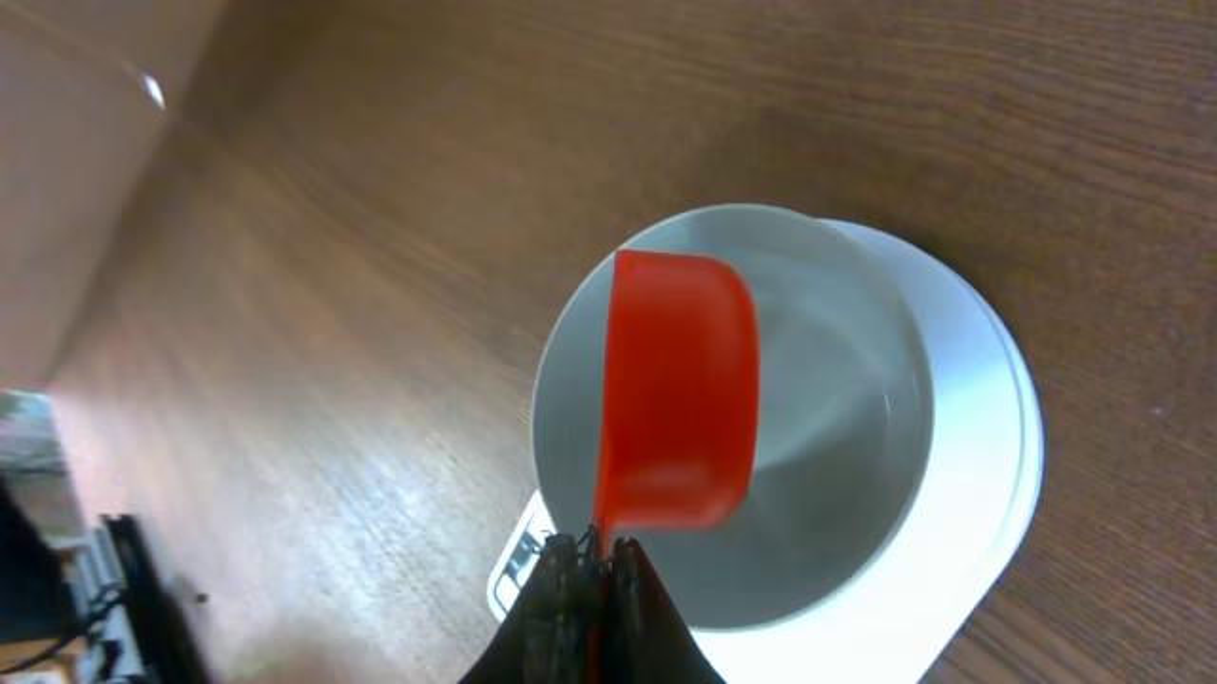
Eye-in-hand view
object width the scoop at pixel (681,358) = 1.0 inches.
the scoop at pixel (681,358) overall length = 1.9 inches.
